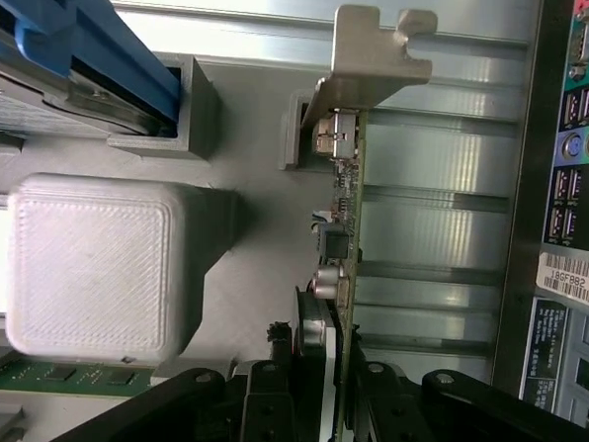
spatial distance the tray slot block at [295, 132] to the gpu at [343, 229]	4.9 centimetres.
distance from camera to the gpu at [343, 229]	12.9 centimetres.
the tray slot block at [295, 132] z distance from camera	15.4 centimetres.
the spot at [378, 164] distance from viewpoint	20.3 centimetres.
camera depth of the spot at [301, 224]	19.9 centimetres.
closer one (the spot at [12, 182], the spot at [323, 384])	The spot at [323, 384].
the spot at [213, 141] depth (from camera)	19.2 centimetres.
